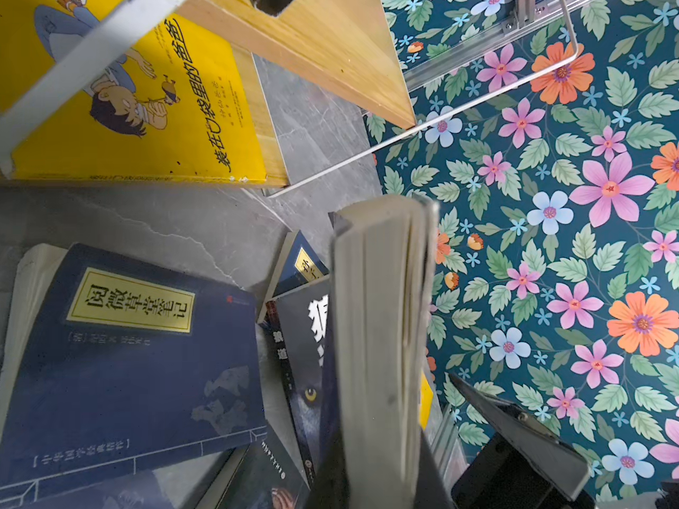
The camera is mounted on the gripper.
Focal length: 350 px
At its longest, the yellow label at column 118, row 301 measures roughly 0.085 m.
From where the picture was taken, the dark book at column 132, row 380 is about 0.242 m away.
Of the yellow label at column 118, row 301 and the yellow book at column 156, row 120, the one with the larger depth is the yellow book.
